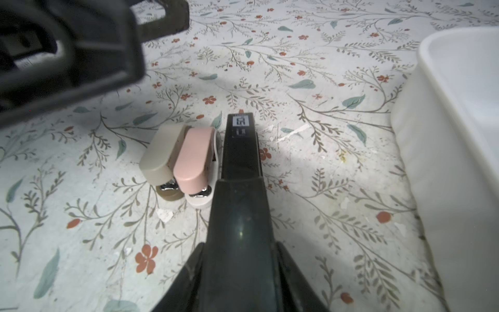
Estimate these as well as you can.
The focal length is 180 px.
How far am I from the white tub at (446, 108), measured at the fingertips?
0.140 m
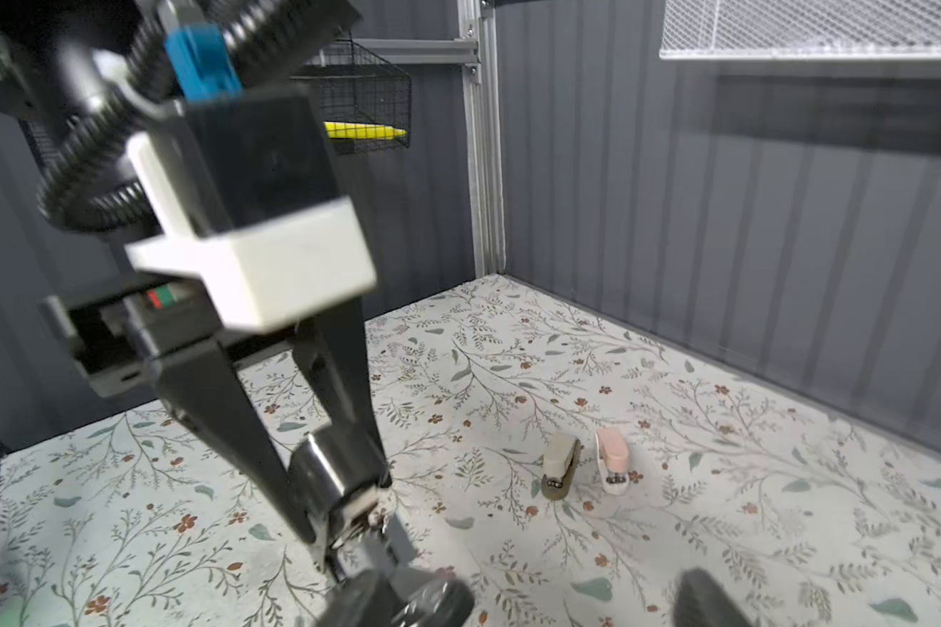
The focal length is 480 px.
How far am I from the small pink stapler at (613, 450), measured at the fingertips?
0.377 m
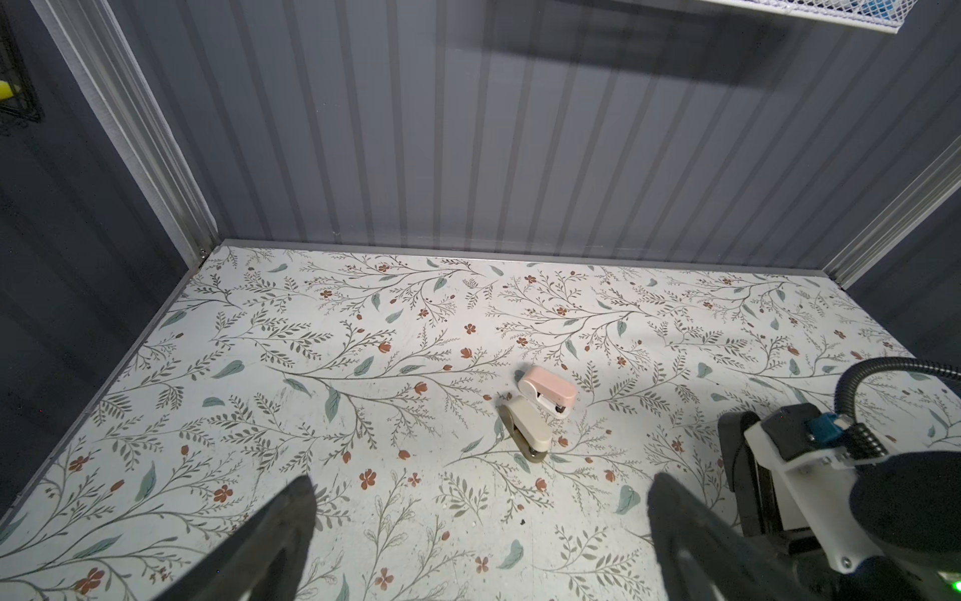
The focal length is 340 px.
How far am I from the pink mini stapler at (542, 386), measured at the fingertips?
0.304 m
